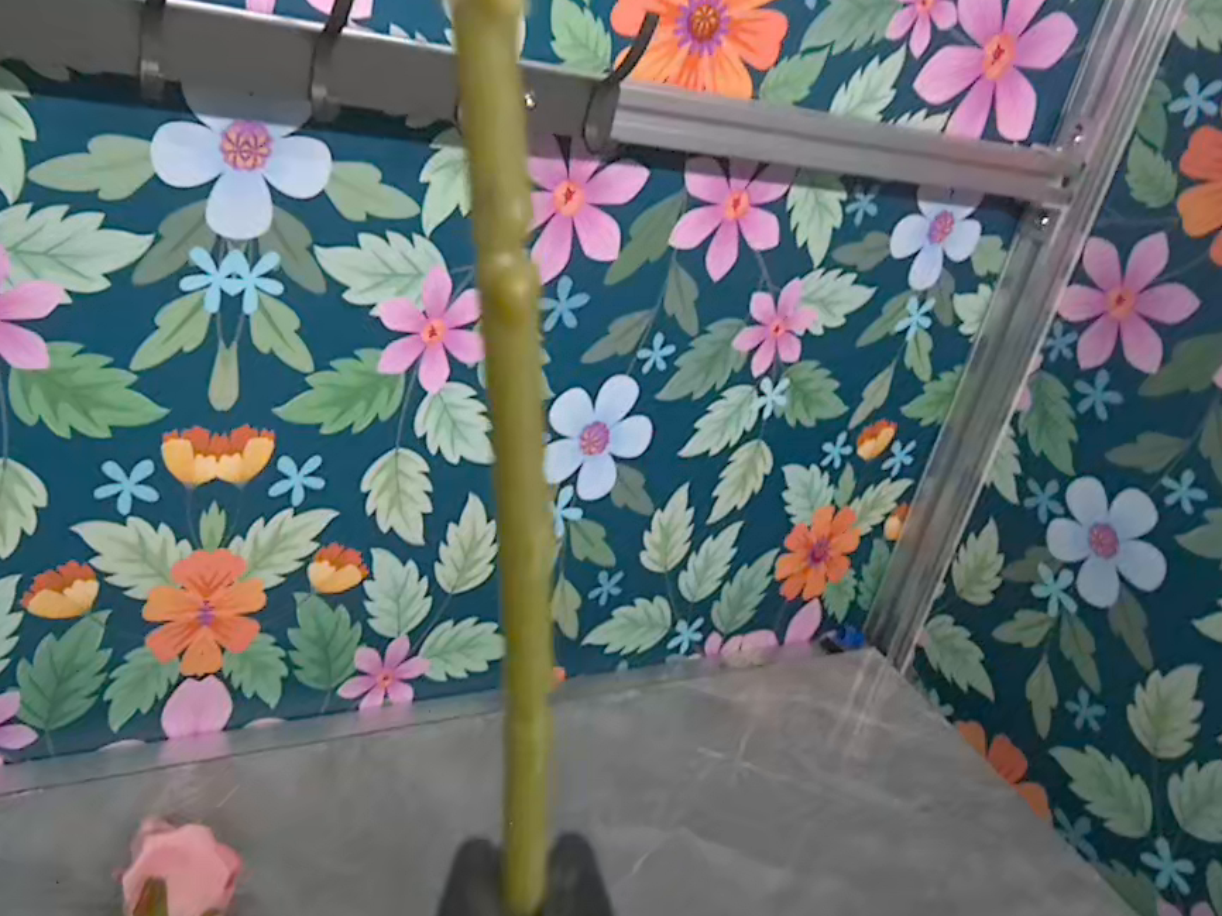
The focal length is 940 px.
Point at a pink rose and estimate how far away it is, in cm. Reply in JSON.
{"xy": [186, 857], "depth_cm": 46.0}
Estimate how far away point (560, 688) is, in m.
0.70
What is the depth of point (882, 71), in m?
0.61
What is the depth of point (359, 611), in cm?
61.3
